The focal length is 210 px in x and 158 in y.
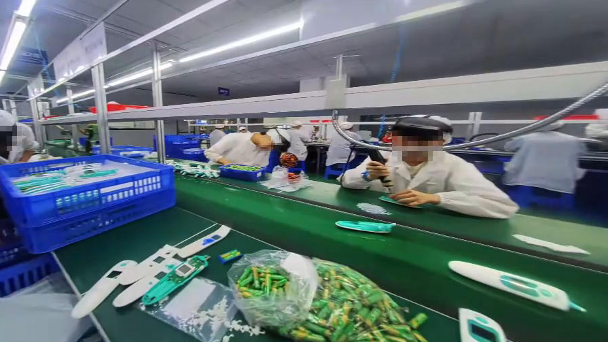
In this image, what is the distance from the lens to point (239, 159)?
1637mm

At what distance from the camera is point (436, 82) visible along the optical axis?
43.3 centimetres

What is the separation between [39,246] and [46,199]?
0.145 metres

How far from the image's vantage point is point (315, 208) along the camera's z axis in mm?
861

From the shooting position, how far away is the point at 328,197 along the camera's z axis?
3.785ft

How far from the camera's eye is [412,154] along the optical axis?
109.6 cm

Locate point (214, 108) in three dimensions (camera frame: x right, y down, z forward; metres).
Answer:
(-0.527, -0.500, 1.143)

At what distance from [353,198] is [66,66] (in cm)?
192.0

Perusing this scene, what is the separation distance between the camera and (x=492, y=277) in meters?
0.588

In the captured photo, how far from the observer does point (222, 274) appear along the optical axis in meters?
0.452

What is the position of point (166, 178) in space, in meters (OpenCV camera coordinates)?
(-0.463, 0.046, 0.630)

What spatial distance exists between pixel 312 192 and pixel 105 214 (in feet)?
2.879

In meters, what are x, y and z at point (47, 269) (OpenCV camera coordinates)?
(-0.667, 0.364, 0.426)

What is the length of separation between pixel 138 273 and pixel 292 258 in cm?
30.7

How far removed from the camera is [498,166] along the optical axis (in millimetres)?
4441

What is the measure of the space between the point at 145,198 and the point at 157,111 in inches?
26.36

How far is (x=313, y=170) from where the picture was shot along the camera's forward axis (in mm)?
4862
